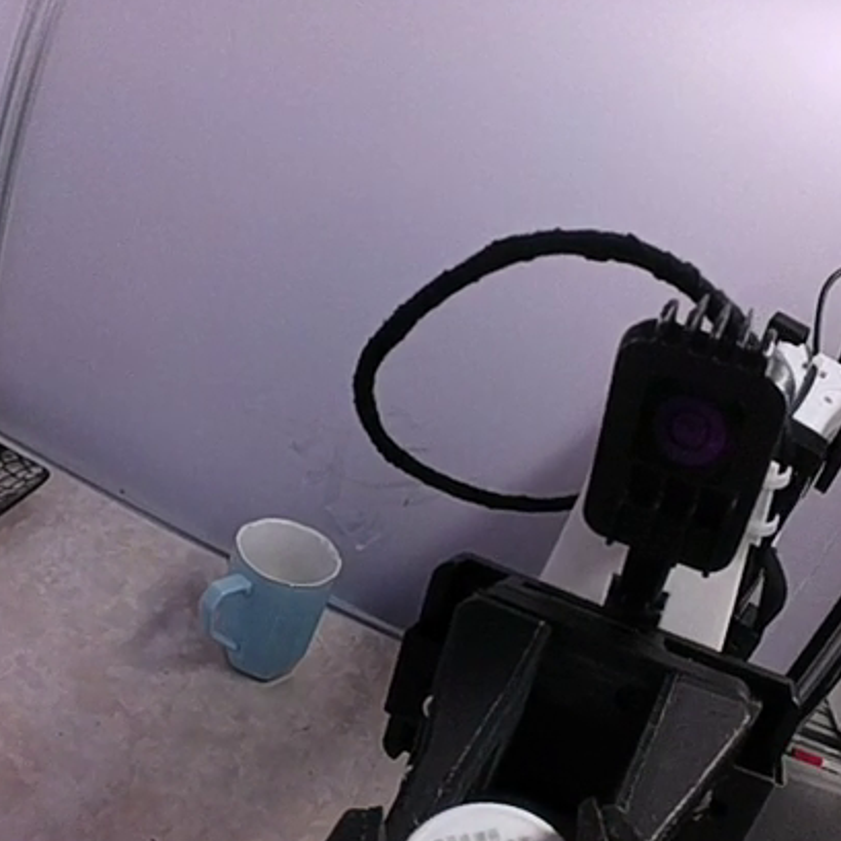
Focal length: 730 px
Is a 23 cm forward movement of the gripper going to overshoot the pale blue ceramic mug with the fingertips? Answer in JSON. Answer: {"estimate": false}
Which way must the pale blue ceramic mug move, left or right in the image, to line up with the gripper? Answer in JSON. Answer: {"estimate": "right"}
